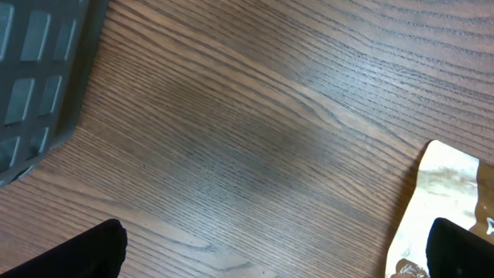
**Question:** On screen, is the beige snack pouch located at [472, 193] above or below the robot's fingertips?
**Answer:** above

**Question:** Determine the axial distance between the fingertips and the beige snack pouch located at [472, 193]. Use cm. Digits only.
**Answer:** 11.0

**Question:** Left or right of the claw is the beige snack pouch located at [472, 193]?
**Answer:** right

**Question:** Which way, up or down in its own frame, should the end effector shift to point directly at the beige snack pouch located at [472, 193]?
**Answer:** down

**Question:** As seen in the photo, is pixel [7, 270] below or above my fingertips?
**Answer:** below

